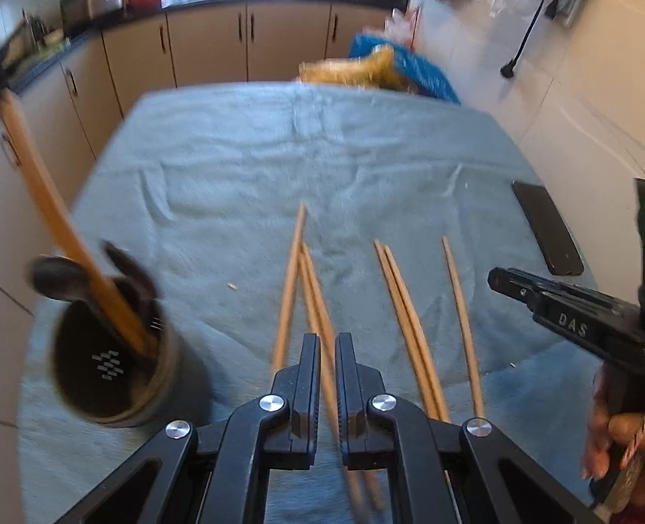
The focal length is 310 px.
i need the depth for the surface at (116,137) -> 36.4 cm
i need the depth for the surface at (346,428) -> 7.0 cm
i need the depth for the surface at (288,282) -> 26.2 cm
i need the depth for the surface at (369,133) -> 40.8 cm
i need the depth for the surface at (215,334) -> 23.3 cm
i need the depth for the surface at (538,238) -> 33.3 cm
